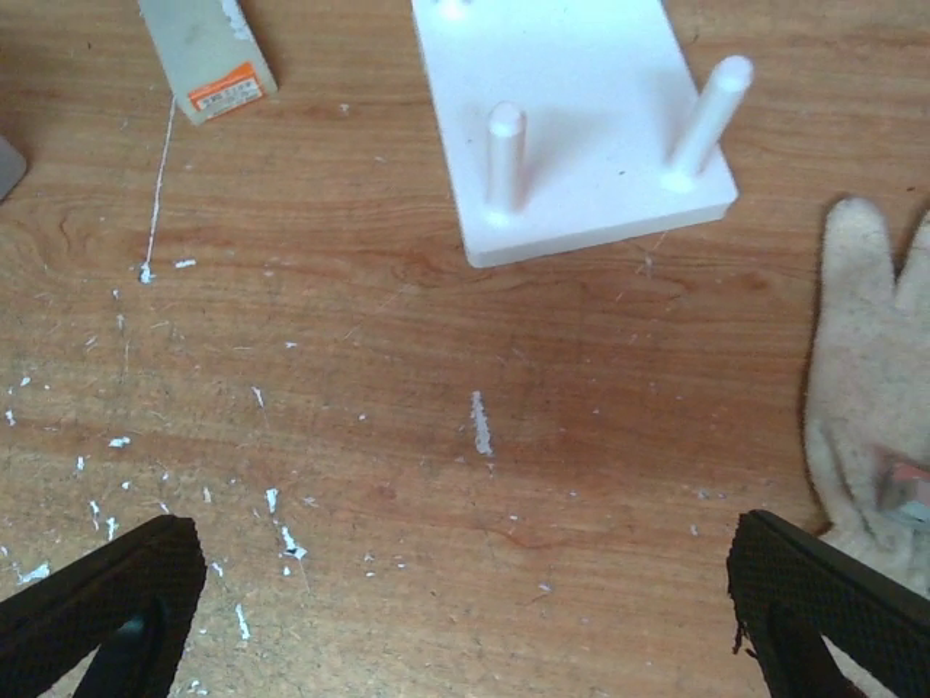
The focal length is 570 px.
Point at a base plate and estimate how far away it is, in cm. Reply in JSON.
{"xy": [581, 131], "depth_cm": 25.6}
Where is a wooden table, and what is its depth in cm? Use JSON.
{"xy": [436, 335], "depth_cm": 24.7}
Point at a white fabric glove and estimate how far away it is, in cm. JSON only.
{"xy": [872, 364], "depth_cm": 22.6}
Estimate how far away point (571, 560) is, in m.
0.22
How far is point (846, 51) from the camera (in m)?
0.28
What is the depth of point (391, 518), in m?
0.23
